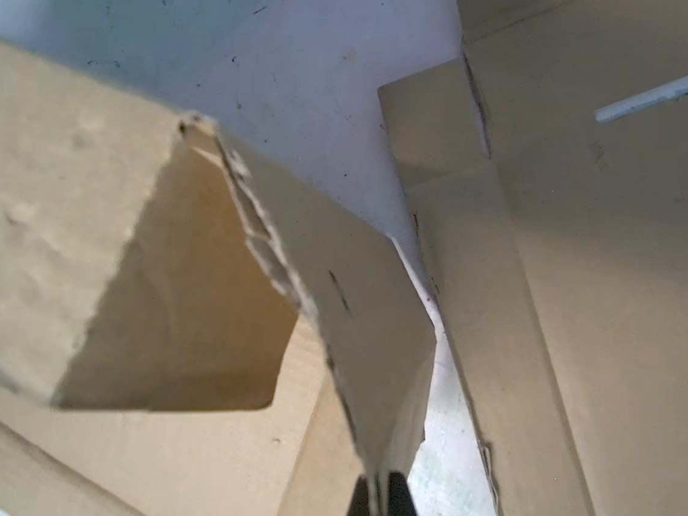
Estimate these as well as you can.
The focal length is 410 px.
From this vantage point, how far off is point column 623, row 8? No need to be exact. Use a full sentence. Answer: The estimated depth of point column 623, row 8 from the camera is 19 centimetres.
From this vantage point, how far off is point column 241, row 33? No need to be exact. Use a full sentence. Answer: The estimated depth of point column 241, row 33 from the camera is 25 centimetres.
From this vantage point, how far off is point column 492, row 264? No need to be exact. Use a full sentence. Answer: The estimated depth of point column 492, row 264 from the camera is 21 centimetres.
